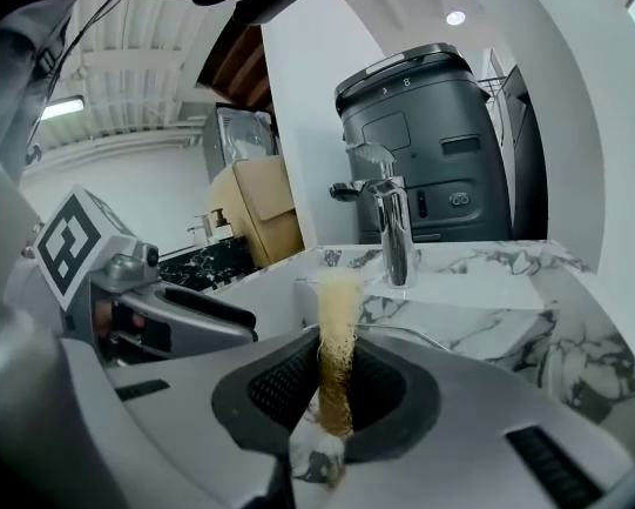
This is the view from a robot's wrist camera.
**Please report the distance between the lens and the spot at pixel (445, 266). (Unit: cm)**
Approx. 22.3 cm.

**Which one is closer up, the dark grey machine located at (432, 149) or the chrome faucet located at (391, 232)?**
The chrome faucet.

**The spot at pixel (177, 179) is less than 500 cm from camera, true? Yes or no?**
Yes.

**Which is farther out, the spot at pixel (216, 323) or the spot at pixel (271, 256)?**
The spot at pixel (271, 256).

